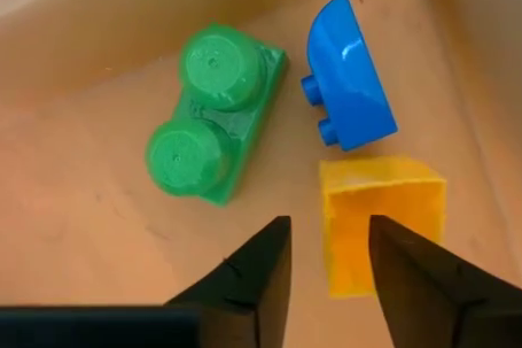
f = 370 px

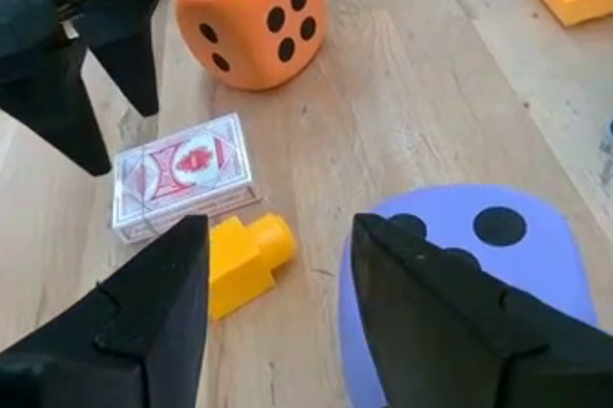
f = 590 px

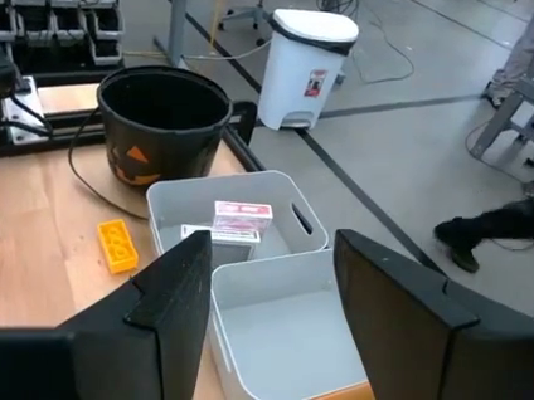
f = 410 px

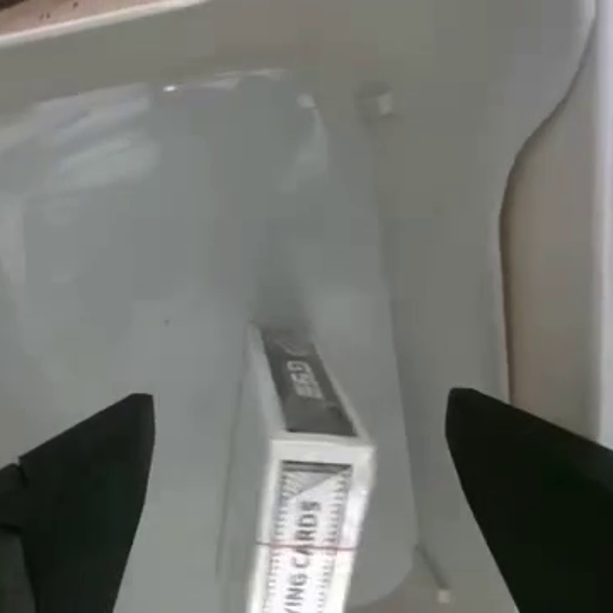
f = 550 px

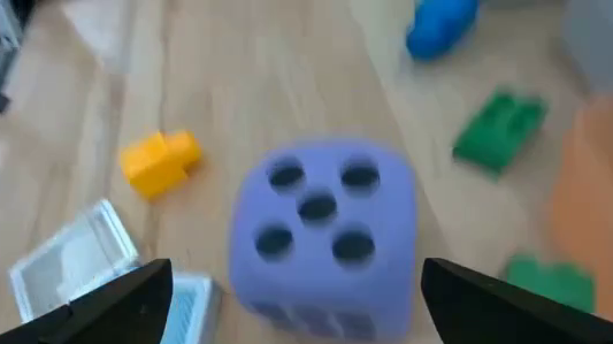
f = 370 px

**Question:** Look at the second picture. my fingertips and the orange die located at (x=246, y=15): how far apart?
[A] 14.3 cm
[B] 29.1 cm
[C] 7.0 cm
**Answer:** B

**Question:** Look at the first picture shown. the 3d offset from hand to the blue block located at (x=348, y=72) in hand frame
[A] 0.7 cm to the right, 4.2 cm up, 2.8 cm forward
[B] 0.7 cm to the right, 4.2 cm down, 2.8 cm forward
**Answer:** A

